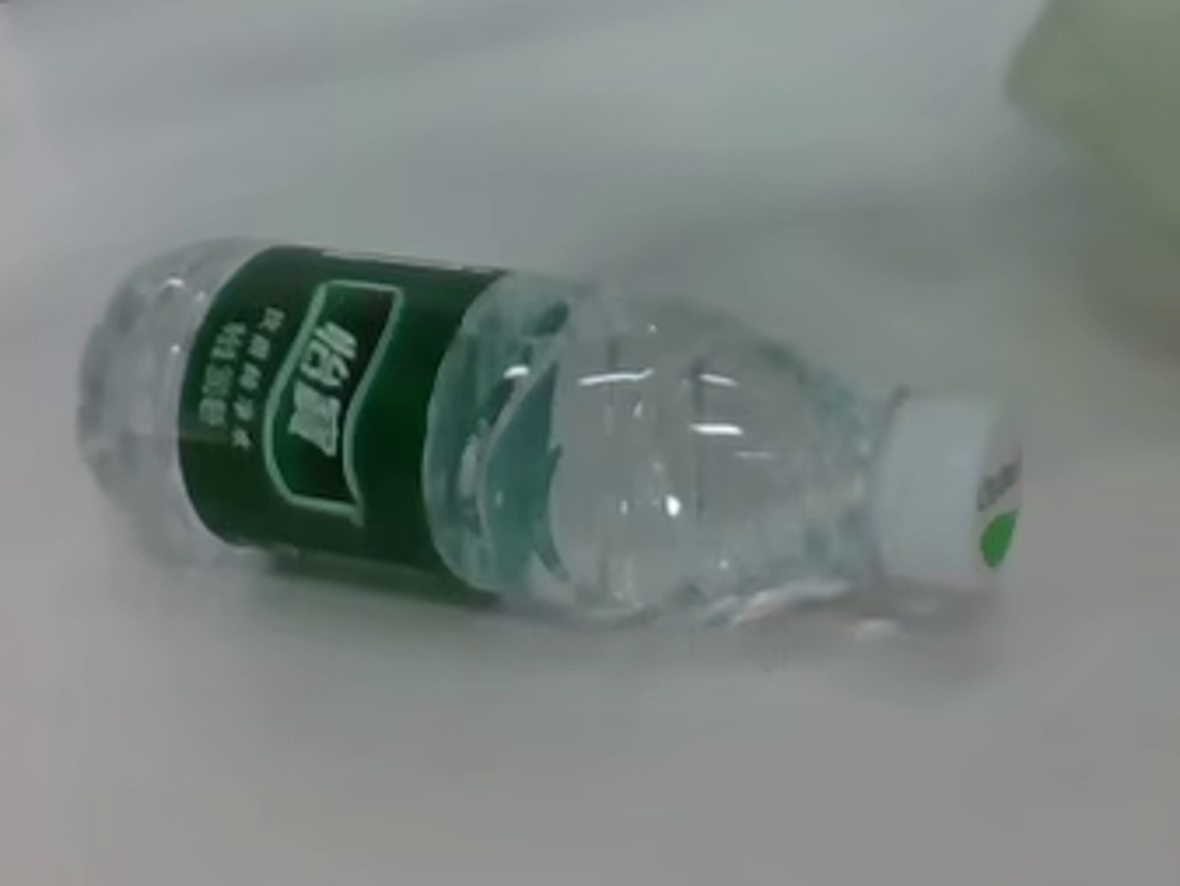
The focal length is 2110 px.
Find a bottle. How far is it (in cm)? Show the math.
Location: (533, 439)
Endpoints: (82, 377), (1017, 517)
Apparent size = √((1017 − 82)² + (517 − 377)²) = 945 px
Real size ≈ 18.0 cm
Depth = focal length × real size / apparent size = 2110 × 18.0 / 945 = 40.2 cm
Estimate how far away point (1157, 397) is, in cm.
44.9
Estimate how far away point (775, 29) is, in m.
0.69
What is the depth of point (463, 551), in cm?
37.4
